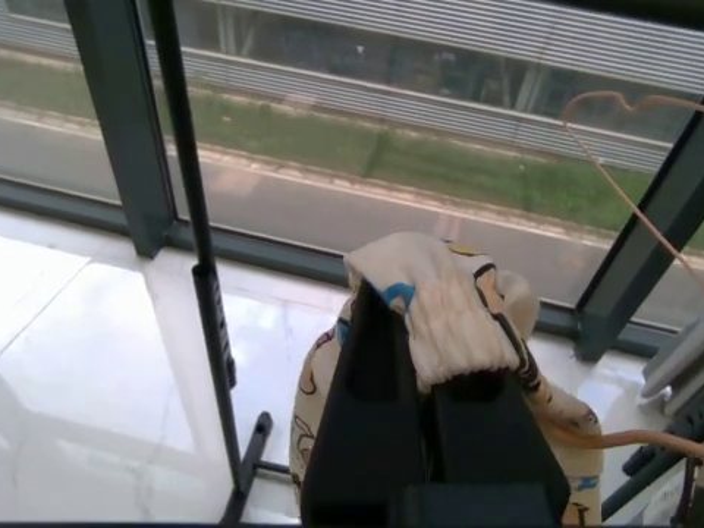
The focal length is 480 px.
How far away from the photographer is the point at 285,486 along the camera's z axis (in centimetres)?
118.6

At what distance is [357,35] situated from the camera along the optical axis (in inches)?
47.09

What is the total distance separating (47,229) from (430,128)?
1.396 meters

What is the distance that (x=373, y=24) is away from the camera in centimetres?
116.8

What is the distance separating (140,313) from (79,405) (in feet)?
1.078

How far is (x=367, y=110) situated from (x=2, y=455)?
1.272 metres

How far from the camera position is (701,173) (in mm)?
1077

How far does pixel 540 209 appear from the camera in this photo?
1.404 m

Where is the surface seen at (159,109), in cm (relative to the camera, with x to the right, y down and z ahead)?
(-58.2, -46.8, 144.8)

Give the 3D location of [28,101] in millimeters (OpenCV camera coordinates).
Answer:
(-1051, -527, 1561)

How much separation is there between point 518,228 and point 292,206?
733 mm

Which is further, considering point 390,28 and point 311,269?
point 311,269

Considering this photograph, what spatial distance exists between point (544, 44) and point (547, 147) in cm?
27.0

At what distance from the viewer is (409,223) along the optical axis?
1.525 metres

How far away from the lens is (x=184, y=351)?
143.1 cm

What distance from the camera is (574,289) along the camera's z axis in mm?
1585

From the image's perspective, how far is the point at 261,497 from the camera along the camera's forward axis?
116.7 centimetres

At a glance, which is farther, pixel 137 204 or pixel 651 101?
pixel 137 204

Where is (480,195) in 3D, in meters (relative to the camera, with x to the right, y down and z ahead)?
(0.384, -0.205, 1.420)

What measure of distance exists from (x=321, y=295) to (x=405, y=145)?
57.8 centimetres

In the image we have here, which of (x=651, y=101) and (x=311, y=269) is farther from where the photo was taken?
(x=311, y=269)
